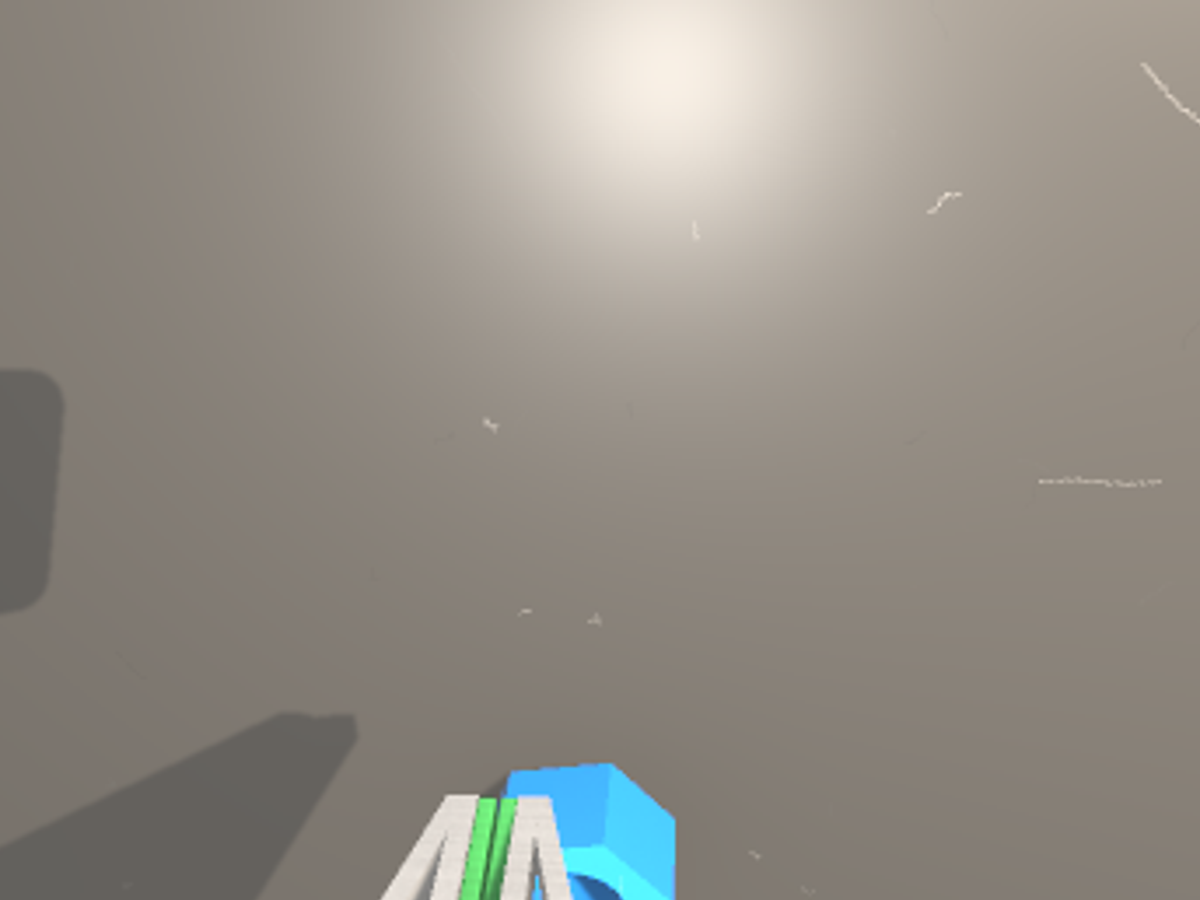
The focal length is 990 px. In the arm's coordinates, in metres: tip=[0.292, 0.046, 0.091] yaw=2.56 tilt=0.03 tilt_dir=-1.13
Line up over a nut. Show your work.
Nut: at (610, 849)
Where the gripper would land: (552, 545)
Error right in the picture ≈ 0.013 m
Error up in the picture ≈ -0.058 m
Picture right, in the arm's axes = (cos(yaw), sin(yaw)) = (cos(2.56), sin(2.56)) = (-0.836, 0.549)
Picture up, in the arm's axes = (-sin(yaw), cos(yaw)) = (-0.549, -0.836)
Move = error right * picture right + error up * picture up = 0.013 * (-0.836, 0.549) + (-0.058) * (-0.549, -0.836) = (0.021, 0.056) m
Goal = tip + move = (0.292, 0.046) + (0.021, 0.056) = (0.313, 0.102) m
Distance to move = sqrt(0.021^2 + 0.056^2) = 0.060 m
Lined up before moving (within 0.02 m)? 0.060 >= 0.02, so no
